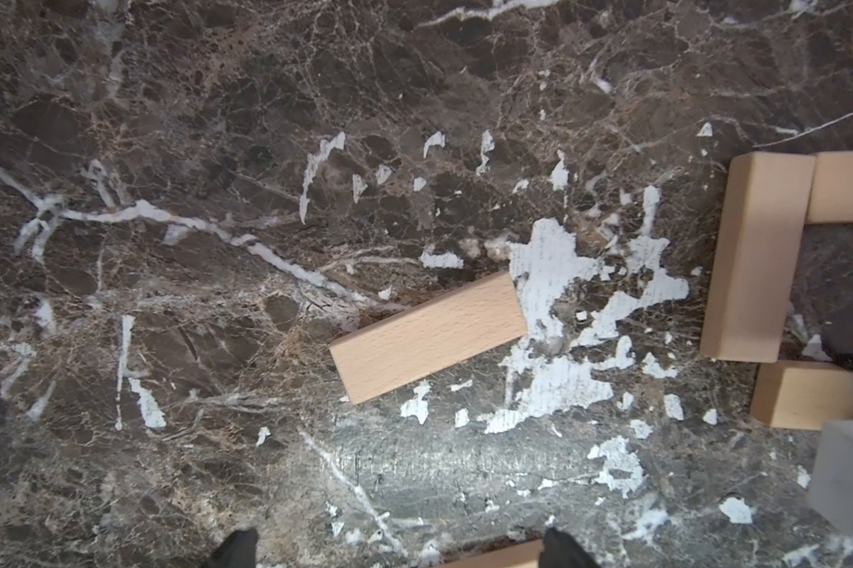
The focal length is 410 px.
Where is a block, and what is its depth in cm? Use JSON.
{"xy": [467, 322], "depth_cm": 18.9}
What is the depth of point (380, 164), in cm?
19.2
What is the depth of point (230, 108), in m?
0.19
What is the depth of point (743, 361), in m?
0.21
